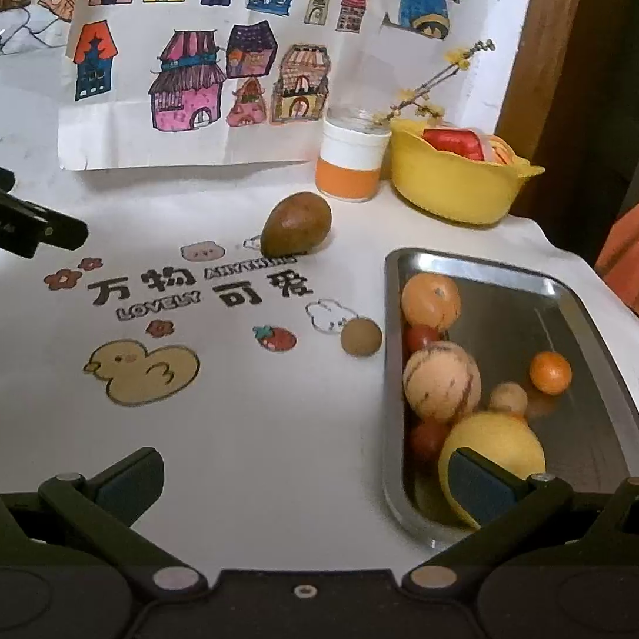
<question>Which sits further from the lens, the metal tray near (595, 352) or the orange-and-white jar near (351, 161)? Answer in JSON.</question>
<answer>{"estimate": "orange-and-white jar"}</answer>
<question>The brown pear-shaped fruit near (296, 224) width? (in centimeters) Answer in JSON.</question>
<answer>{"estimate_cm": 6.2}</answer>
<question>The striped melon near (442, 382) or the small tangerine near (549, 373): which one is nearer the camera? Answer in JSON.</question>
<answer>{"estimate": "striped melon"}</answer>
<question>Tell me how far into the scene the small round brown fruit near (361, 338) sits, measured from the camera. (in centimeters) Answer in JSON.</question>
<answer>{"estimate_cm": 29.5}</answer>
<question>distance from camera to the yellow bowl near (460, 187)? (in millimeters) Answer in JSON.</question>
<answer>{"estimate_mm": 471}</answer>
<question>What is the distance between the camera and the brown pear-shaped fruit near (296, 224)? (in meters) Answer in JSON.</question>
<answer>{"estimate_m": 0.365}</answer>
